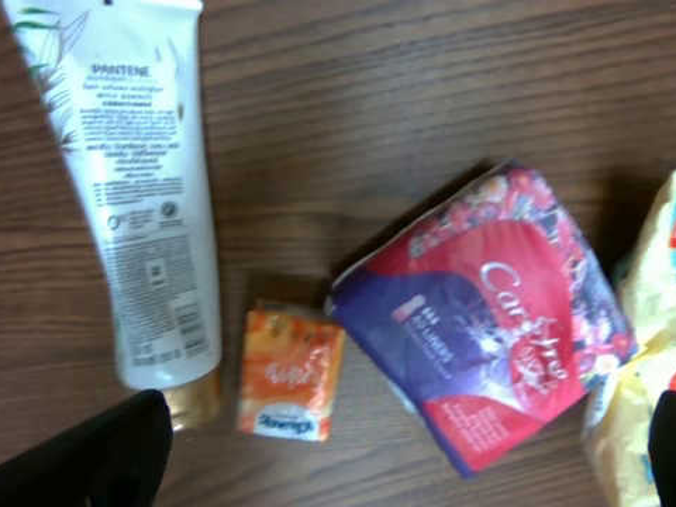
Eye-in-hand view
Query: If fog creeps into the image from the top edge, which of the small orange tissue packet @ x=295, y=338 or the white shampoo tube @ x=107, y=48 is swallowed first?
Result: the white shampoo tube
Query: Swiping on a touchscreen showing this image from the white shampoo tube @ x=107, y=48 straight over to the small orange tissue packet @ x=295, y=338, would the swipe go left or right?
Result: right
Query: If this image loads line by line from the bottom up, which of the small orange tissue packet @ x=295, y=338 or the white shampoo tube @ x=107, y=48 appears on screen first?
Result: the small orange tissue packet
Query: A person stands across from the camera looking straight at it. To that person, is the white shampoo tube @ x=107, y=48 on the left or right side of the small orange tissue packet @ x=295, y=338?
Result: right
